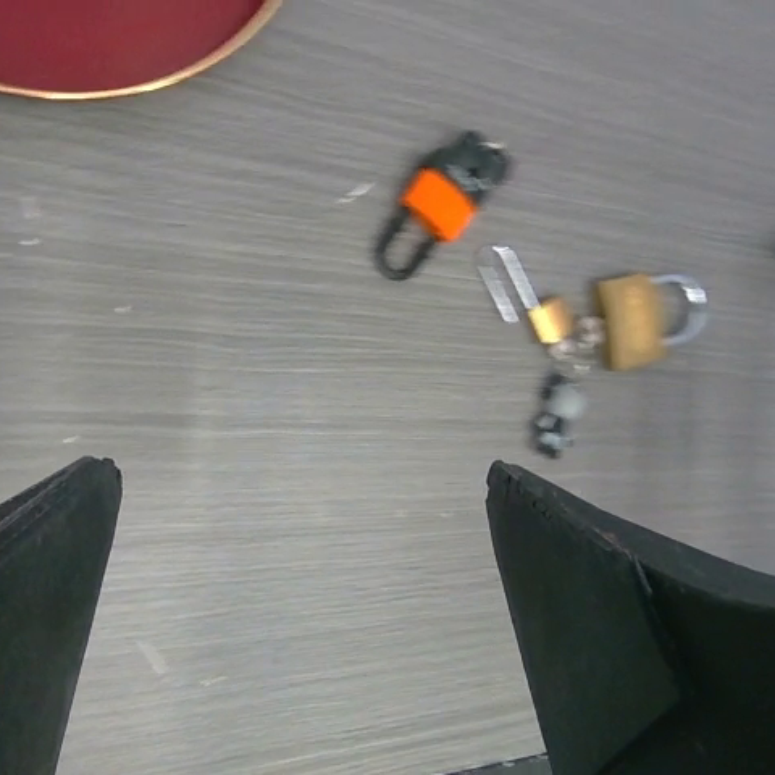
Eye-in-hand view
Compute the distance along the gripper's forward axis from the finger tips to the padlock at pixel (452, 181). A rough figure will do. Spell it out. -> twenty-seven centimetres
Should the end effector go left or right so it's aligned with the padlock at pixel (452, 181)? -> right
